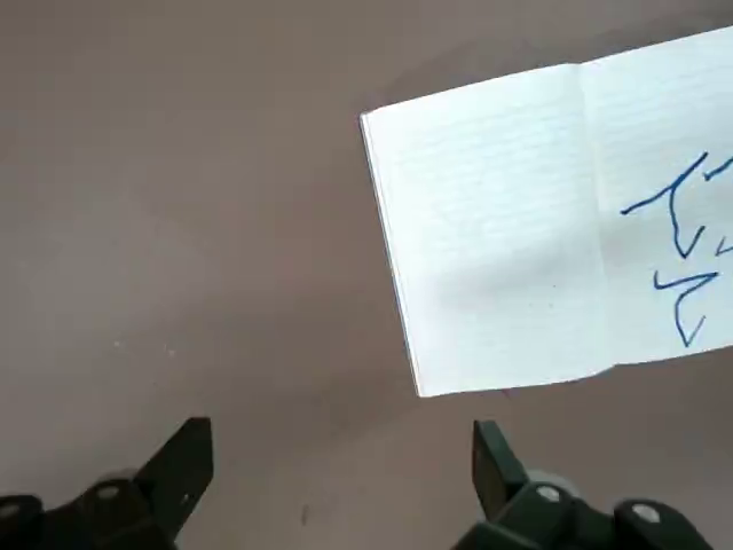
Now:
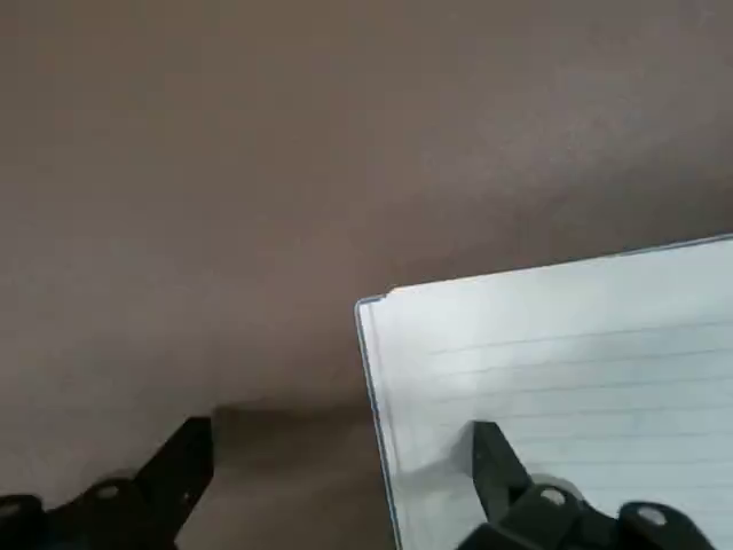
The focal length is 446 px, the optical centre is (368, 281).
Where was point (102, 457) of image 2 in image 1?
[240, 200]
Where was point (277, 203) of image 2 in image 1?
[319, 65]
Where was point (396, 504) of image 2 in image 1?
[382, 215]
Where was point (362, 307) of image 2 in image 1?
[363, 119]
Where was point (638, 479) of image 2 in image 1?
[493, 194]
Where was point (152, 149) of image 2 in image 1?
[254, 39]
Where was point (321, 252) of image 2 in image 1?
[342, 90]
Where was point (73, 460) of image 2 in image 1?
[226, 202]
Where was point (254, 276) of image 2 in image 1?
[309, 105]
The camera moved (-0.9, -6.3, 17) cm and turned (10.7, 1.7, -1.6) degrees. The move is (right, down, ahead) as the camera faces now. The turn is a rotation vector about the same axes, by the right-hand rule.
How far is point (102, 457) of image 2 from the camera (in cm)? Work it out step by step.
Match in image 1: (240, 200)
Lens distortion: small
With the camera's turn undone = (240, 200) rotated by (-10.7, -1.7, 1.6) degrees = (229, 280)
Shift in y = 280 - 457 = -177 px
Pixels from centre = 280 - 281 = -1 px
Depth = (focal length * move down - pixels from centre * move ahead) / shift = (446 * (-6.3) - (-1) * 17) / (-177) = (-2809.8 - (-17)) / (-177) = -2792.8 / (-177) = 15.8 cm
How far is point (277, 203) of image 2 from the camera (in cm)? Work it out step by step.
Match in image 1: (319, 65)
Lens distortion: small
With the camera's turn undone = (319, 65) rotated by (-10.7, -1.7, 1.6) degrees = (314, 158)
Shift in y = 158 - 203 = -45 px
Pixels from centre = 158 - 281 = -123 px
Depth = (focal length * move down - pixels from centre * move ahead) / shift = (446 * (-6.3) - (-123) * 17) / (-45) = (-2809.8 - (-2091)) / (-45) = -718.8 / (-45) = 16.0 cm
